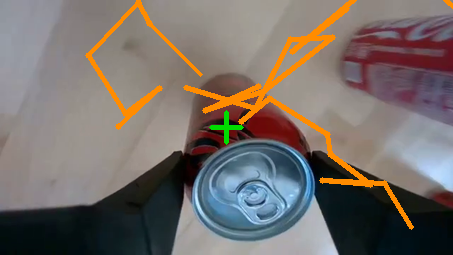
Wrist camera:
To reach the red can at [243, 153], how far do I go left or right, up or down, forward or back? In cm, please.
left: 0.3 cm; up: 1.4 cm; back: 1.4 cm

